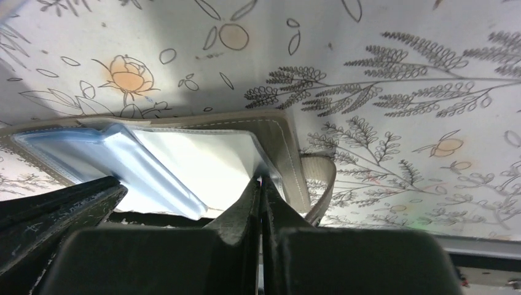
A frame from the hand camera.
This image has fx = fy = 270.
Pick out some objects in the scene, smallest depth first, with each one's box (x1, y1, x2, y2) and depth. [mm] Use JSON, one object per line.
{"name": "beige fabric pouch", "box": [0, 110, 335, 224], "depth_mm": 115}
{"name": "white paper", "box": [133, 130, 262, 210], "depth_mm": 144}

